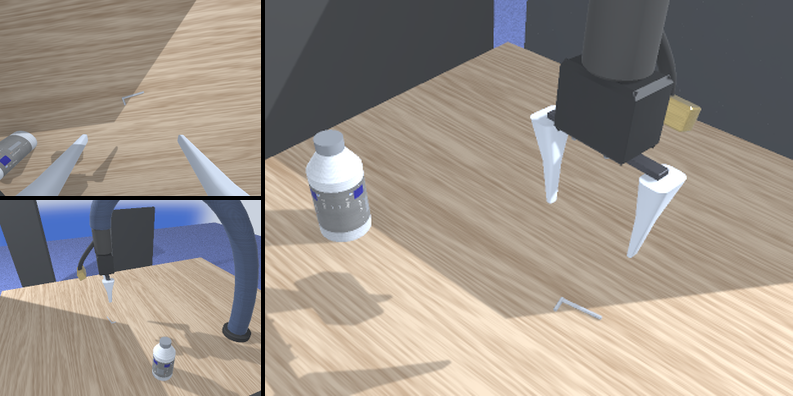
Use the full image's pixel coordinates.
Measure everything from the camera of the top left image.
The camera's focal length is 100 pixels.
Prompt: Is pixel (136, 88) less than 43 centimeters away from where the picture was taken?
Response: yep

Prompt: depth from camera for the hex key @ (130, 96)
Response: about 21.4 centimeters

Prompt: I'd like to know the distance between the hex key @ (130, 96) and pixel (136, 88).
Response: about 2.0 centimeters

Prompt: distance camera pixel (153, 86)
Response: about 21.1 centimeters

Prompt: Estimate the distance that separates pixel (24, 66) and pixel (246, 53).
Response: about 41.9 centimeters

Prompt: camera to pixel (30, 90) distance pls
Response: about 21.1 centimeters

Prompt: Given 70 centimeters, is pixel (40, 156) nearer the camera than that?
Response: yep

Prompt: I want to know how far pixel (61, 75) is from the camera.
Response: about 20.1 centimeters

